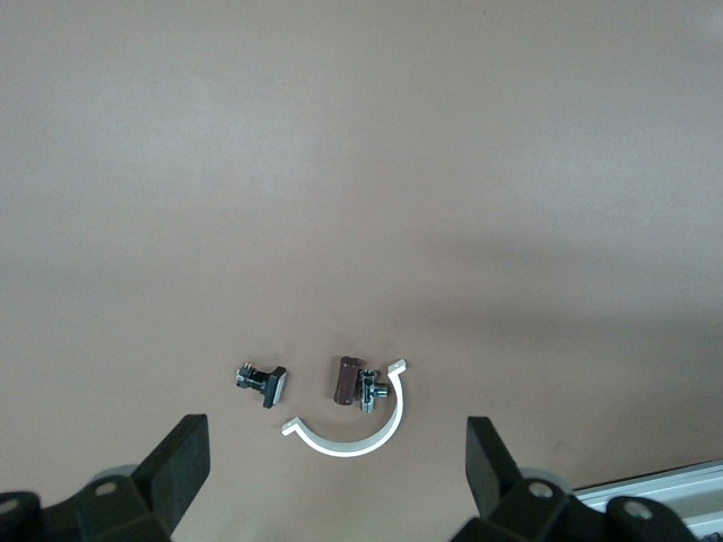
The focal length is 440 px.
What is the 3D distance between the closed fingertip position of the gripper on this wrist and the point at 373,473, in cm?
53.9

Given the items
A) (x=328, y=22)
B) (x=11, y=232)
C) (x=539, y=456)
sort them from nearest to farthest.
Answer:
(x=328, y=22), (x=11, y=232), (x=539, y=456)

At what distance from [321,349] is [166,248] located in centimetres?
24.7

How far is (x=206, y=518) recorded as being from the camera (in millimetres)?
661

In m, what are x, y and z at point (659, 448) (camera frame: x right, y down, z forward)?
(0.440, 0.259, 0.649)

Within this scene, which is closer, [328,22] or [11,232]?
[328,22]

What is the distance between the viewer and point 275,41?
530mm

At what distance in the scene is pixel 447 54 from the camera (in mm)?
536

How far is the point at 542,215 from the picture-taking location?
1.890 ft

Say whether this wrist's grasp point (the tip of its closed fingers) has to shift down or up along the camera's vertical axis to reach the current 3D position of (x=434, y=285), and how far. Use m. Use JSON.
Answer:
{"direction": "up", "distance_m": 0.050}

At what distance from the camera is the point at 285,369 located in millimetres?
614

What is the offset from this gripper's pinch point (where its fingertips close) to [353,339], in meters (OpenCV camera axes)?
(-0.006, 0.026, 0.444)

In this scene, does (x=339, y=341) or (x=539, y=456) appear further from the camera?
(x=539, y=456)

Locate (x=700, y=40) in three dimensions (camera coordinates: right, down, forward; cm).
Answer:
(41.4, -29.1, 53.7)

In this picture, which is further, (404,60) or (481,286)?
(481,286)

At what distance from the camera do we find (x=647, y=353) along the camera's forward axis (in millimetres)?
618

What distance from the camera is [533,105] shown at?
0.549 m

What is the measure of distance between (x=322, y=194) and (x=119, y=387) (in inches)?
15.70

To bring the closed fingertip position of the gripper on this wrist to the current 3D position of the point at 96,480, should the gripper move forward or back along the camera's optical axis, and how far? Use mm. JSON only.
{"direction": "back", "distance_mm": 54}

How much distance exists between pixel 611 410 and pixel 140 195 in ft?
2.366

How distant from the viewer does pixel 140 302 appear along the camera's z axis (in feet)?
1.947

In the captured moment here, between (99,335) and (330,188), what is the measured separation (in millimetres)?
380

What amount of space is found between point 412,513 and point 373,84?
616mm

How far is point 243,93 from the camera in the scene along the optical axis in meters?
0.542

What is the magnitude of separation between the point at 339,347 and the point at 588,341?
1.146 feet

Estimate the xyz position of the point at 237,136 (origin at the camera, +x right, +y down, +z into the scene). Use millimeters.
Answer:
(-161, -177, 552)

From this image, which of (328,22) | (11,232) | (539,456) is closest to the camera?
(328,22)
